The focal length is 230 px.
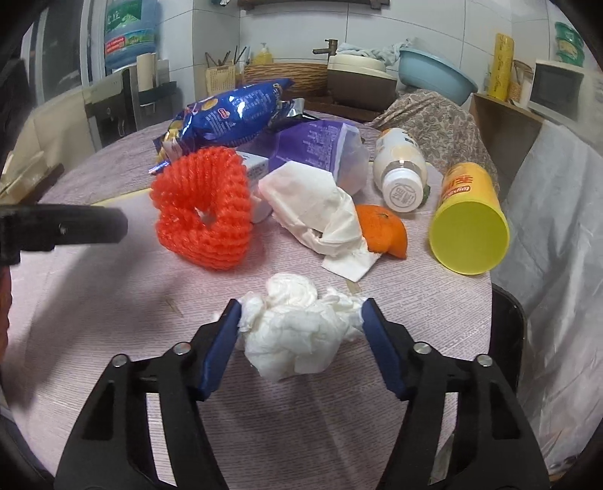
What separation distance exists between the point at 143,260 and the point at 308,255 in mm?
137

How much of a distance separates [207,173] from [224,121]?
0.070 meters

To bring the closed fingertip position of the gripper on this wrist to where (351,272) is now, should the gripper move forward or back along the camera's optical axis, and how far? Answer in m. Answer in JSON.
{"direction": "forward", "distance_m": 0.029}

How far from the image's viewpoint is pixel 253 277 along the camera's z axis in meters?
0.157

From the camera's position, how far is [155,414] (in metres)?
0.082

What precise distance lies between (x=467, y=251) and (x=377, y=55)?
775 millimetres

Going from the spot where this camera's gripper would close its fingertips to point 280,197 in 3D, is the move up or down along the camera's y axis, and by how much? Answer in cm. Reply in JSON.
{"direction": "up", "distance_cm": 6.7}

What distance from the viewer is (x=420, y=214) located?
223 millimetres

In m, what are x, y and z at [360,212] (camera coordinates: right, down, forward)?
(0.044, -0.024, 0.172)

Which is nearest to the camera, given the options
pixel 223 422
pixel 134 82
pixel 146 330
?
pixel 223 422

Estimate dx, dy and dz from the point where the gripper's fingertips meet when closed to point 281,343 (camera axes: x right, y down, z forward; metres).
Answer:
(-0.010, 0.008, -0.033)

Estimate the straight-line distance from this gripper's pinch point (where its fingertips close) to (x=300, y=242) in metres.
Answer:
0.066

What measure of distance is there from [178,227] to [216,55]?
1134mm

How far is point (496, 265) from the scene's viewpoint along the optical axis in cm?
13.9

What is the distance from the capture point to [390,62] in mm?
580

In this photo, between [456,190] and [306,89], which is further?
[306,89]

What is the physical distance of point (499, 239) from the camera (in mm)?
128

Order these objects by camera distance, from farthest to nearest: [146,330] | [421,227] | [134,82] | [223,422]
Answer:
[134,82] > [421,227] > [146,330] > [223,422]

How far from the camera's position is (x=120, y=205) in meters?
0.214

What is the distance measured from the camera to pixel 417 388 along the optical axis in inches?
2.15

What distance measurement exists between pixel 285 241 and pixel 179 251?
8.2 cm

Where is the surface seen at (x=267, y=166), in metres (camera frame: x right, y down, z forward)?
(-0.030, -0.065, 0.188)

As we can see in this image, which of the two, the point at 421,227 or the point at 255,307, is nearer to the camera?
the point at 255,307

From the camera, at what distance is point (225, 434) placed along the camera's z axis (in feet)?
0.272

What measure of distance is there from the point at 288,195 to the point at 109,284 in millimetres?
163

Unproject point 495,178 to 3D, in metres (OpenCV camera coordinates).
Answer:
(0.759, -0.255, 0.649)

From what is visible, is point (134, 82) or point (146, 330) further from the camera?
point (134, 82)
